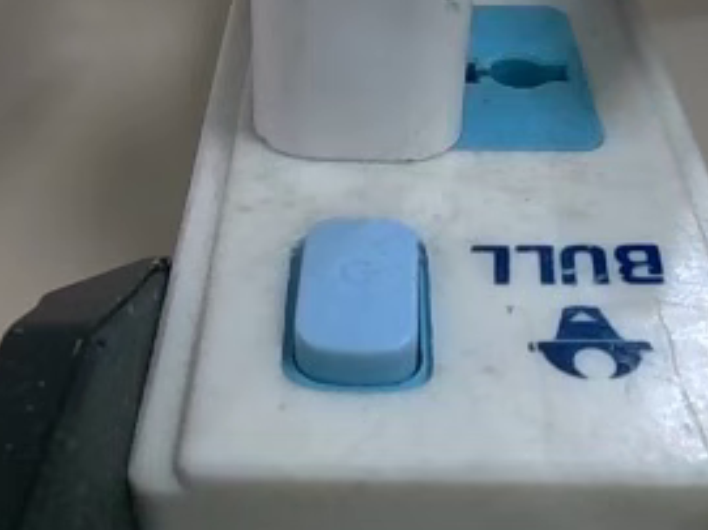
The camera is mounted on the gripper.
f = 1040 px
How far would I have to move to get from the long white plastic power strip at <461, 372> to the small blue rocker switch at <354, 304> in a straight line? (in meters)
0.011 m
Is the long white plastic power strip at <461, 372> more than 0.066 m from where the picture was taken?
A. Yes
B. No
A
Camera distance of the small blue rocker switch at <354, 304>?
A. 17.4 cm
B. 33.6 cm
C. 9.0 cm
C
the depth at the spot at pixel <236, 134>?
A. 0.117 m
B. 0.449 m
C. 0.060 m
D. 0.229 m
A
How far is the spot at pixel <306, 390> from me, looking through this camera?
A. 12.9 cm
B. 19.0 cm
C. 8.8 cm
C
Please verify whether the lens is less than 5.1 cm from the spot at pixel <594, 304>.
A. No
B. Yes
A
